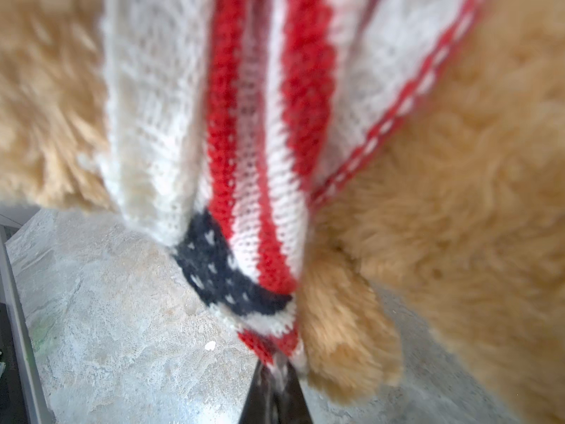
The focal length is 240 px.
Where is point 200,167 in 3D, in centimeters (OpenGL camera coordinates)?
(-1.8, 0.9, -5.1)

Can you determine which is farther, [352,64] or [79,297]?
[79,297]

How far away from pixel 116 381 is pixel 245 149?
0.792 ft

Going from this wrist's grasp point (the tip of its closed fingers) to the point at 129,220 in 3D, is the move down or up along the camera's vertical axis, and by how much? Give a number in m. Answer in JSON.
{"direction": "up", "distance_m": 0.055}

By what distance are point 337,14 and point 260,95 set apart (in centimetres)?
1.7

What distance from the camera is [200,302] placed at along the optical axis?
0.666 feet

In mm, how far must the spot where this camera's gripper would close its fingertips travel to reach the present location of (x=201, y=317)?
126

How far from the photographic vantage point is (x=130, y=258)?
25.7 cm

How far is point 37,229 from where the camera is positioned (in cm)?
35.4

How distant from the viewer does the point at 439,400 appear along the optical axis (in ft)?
0.43

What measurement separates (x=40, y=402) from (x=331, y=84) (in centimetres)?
33.0

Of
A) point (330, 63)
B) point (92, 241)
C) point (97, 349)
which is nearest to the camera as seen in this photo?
point (330, 63)

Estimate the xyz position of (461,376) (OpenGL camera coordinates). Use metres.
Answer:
(0.099, -0.086, -0.133)

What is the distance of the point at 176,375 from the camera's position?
175 millimetres

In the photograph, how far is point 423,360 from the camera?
0.462 feet

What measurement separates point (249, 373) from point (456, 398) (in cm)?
12.3

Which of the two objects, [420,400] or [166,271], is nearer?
[420,400]

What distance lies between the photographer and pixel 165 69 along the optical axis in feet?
0.14

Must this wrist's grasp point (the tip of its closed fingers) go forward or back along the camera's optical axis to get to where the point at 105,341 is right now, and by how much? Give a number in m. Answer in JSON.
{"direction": "forward", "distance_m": 0.120}

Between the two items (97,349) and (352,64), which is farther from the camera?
(97,349)

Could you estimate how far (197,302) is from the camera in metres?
0.20

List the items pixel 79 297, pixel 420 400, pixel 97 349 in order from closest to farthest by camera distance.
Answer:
pixel 420 400 < pixel 97 349 < pixel 79 297

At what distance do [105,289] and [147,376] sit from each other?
0.370 ft

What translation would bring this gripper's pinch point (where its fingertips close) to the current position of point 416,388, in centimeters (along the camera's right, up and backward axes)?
(8.3, -3.8, -4.4)

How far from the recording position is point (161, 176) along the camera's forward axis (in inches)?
2.01

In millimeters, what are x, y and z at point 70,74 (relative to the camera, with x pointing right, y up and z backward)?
(-39, 24, -43)
